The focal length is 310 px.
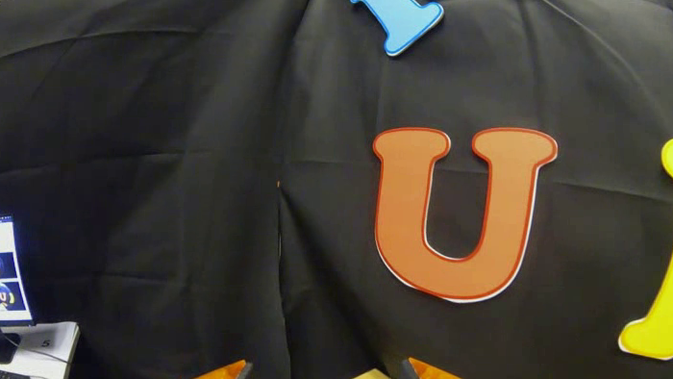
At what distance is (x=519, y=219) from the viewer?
351 millimetres

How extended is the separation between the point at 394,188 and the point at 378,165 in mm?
61

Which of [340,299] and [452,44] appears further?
[340,299]

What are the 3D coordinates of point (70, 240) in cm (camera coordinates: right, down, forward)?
(-66.2, 10.2, 54.5)

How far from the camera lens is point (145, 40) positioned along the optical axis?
0.564 meters

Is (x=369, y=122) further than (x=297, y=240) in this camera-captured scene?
No

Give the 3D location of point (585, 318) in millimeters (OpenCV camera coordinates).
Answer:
(316, 164, 258)

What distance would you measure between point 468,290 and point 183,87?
74.5cm

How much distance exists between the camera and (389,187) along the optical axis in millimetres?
526

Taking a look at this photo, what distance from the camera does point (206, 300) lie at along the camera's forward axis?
26.61 inches

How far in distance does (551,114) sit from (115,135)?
81.8 centimetres

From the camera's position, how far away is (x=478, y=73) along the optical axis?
16.02 inches

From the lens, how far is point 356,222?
0.583 metres

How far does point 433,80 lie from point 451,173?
7.24 inches

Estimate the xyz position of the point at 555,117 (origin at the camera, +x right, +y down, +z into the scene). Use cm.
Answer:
(28.0, -12.1, 31.9)

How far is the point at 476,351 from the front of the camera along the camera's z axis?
14.90 inches

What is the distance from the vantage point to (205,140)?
25.91 inches

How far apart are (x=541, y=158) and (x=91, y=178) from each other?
86.1cm

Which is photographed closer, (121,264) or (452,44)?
(452,44)

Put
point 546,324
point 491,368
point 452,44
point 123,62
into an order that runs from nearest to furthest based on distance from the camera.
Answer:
point 546,324
point 491,368
point 452,44
point 123,62

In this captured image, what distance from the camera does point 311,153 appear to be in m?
0.668

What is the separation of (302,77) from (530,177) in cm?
55.4

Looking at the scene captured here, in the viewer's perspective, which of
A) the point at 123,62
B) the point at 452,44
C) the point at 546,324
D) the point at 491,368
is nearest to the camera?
the point at 546,324
